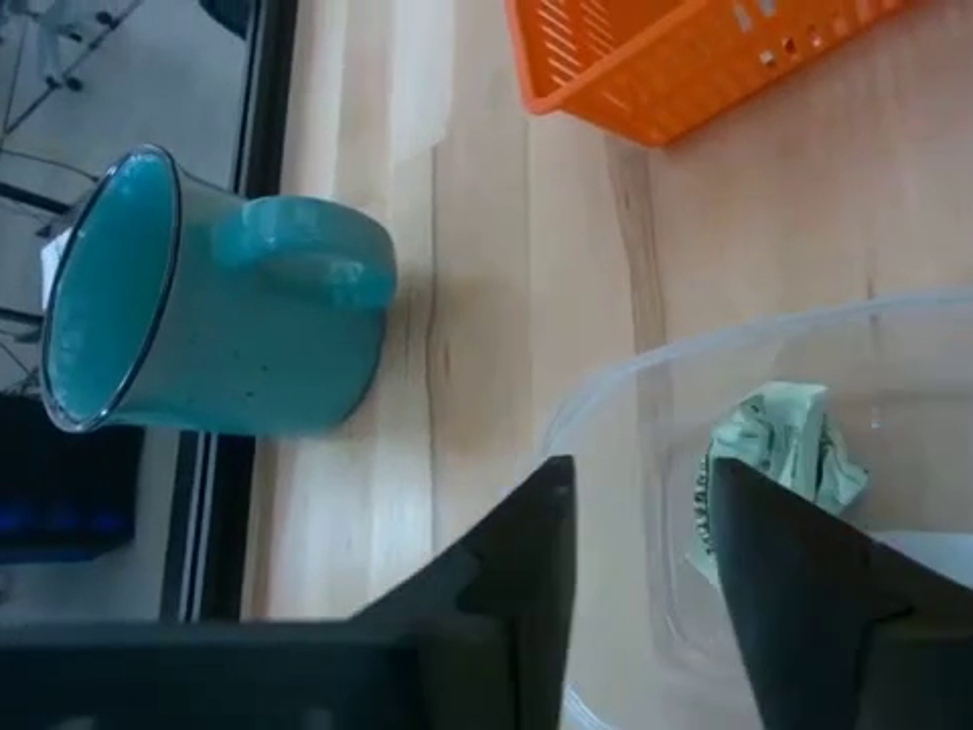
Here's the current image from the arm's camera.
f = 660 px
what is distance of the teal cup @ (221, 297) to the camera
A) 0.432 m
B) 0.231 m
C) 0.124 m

B

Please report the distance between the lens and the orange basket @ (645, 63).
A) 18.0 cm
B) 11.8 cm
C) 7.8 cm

A

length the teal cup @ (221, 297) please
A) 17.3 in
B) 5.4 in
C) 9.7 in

B

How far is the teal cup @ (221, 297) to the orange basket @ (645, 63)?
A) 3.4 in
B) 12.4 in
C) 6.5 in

C

